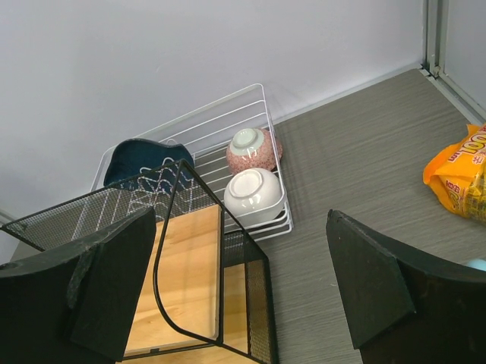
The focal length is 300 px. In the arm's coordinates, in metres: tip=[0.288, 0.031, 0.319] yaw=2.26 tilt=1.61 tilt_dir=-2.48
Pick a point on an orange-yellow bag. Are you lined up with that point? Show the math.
Orange-yellow bag: at (454, 174)
Spot straight below the gripper: (351, 352)
Gap right in the picture ≈ 0.177 m
Gap up in the picture ≈ 0.164 m
Picture right, in the arm's axes = (cos(yaw), sin(yaw)) = (cos(2.26), sin(2.26)) = (-0.636, 0.772)
Picture up, in the arm's axes = (-sin(yaw), cos(yaw)) = (-0.772, -0.636)
Move = gap right × picture right + gap up × picture up = 0.177 × (-0.636, 0.772) + 0.164 × (-0.772, -0.636) = (-0.239, 0.032) m
Target = tip + move = (0.288, 0.031) + (-0.239, 0.032) = (0.049, 0.063) m
Distance to move = √((-0.239)² + 0.032²) = 0.241 m
Lined up (within 0.02 m)? 0.241 ≥ 0.02, so no
